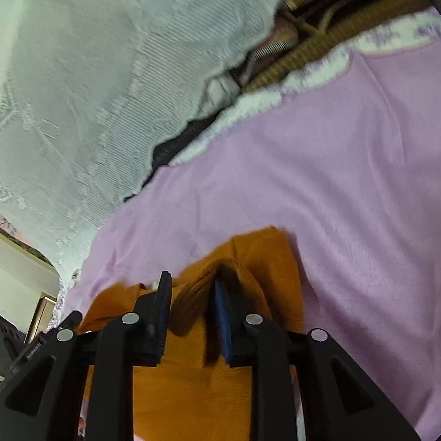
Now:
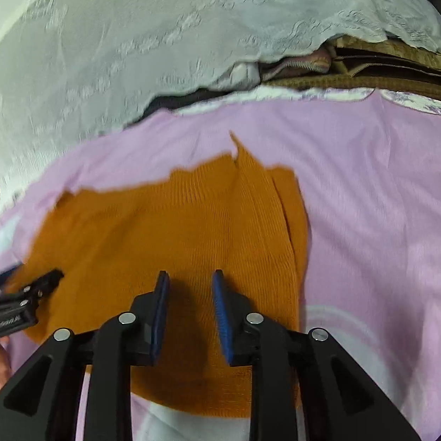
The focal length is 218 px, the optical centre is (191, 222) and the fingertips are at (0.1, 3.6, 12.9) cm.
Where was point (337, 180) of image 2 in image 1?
[343, 223]
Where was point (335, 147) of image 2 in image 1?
[334, 159]
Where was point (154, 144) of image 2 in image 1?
[166, 210]
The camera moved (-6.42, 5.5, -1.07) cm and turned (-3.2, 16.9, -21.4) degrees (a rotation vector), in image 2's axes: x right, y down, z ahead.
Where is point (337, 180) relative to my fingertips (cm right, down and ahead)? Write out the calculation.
In image 1: (343, 223)
Lens distortion: too large to triangulate
Depth by eye ≈ 14.5 cm
Right of the camera ≈ 11.9 cm
Down from the camera ≈ -3.4 cm
Offset = (right, down, depth) − fingertips = (11.9, -3.4, 14.5) − (0.1, 3.6, 12.9) = (11.8, -7.0, 1.6) cm
Would closing now pinch that exact spot? no
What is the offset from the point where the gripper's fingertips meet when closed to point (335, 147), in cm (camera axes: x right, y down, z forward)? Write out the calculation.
In image 1: (334, 159)
Lens distortion: too large to triangulate
Depth by eye ≈ 16.3 cm
Right of the camera ≈ 13.5 cm
Down from the camera ≈ -7.0 cm
Offset = (right, down, depth) − fingertips = (13.5, -7.0, 16.3) − (0.1, 3.6, 12.9) = (13.4, -10.6, 3.4) cm
Would closing now pinch that exact spot? no
